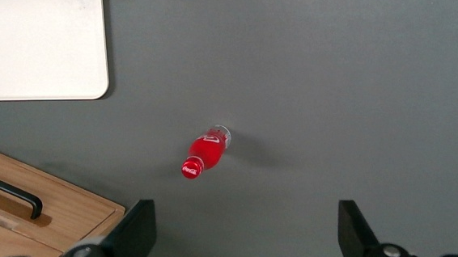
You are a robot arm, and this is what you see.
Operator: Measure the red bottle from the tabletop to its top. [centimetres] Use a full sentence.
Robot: As it sits, the red bottle is 17cm tall.
